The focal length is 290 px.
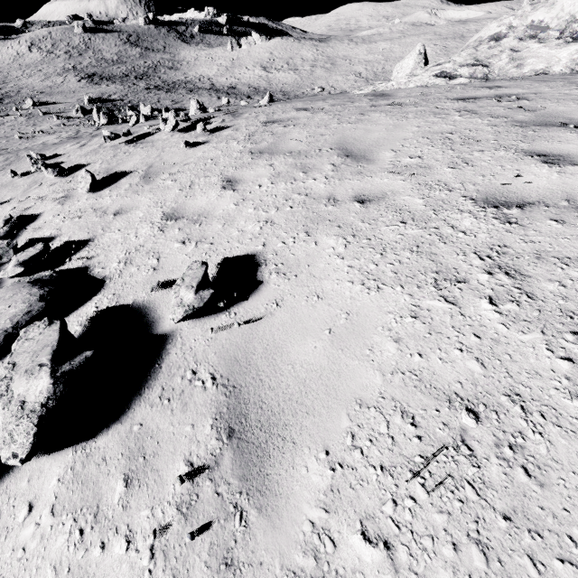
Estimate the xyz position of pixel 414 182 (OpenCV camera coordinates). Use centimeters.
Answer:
(152, -129, 352)

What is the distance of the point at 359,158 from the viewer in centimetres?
432

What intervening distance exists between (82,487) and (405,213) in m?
3.63

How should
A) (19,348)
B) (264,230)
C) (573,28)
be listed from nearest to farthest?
(19,348)
(264,230)
(573,28)

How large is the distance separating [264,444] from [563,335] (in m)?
2.05

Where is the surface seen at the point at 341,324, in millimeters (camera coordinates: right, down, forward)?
(429, 290, 2346)

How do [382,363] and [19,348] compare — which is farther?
[19,348]

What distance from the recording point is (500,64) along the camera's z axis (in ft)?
24.3

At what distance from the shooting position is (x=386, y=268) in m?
2.65

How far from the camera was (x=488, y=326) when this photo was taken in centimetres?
204

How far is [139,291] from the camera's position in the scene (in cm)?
332

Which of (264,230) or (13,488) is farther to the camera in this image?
(264,230)

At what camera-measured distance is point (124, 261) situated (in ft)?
12.7

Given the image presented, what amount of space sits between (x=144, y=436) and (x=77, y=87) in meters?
70.7

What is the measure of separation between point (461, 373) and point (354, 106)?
6.83 meters

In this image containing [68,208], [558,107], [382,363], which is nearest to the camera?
[382,363]

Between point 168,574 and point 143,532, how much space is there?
282 mm

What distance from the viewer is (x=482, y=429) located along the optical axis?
1.63 meters

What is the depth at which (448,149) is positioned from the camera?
388 centimetres

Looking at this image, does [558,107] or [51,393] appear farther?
[558,107]

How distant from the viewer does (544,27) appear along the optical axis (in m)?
7.46

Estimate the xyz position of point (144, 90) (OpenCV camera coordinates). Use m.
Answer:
(-23.74, -32.67, 47.62)

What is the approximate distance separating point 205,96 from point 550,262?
52.3 m
